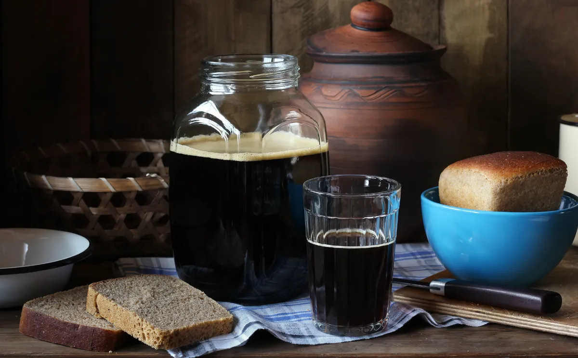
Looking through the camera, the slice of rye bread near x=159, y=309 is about 88.6 cm away.
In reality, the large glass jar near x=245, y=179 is 13.7 cm wide.
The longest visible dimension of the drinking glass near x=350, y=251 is 13.1 cm.
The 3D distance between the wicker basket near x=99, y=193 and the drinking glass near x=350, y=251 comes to 29.4 cm.
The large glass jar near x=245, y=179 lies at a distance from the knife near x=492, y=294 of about 23.2 cm.
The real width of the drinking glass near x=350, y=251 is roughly 7.2 cm.
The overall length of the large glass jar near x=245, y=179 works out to 21.9 cm.
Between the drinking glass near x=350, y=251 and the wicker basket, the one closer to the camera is the drinking glass.
